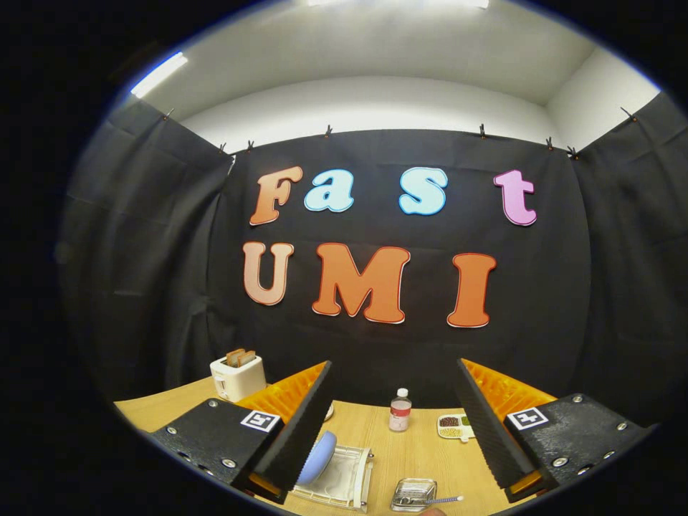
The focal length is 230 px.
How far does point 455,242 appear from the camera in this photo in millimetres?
735

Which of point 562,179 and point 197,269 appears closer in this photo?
point 562,179

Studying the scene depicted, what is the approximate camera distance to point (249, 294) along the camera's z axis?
96.6 cm

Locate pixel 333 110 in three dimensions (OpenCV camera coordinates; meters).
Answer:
(-0.133, -1.098, 1.242)

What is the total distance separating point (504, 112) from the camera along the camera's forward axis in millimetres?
920

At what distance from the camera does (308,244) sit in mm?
917

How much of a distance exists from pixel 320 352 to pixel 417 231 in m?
0.61

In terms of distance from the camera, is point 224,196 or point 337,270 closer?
point 337,270

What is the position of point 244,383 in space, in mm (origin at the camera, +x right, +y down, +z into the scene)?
(-351, 448, 611)

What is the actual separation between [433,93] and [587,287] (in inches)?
61.30

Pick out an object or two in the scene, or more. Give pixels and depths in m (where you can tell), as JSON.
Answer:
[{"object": "white toaster", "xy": [236, 375], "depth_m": 0.589}, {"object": "small clear basket", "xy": [413, 494]}, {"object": "divided snack dish", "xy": [454, 426], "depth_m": 0.436}, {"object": "spoon", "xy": [443, 499]}, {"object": "blue plate", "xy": [318, 456]}, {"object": "small water bottle", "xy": [400, 410]}]

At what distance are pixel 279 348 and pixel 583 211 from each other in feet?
4.64

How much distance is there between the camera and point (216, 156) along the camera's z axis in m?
1.18

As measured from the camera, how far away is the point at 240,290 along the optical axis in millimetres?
993

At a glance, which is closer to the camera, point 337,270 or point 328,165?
point 337,270

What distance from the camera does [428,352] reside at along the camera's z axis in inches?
26.55

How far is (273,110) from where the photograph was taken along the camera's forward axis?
1435 millimetres

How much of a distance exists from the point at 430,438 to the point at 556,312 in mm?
646
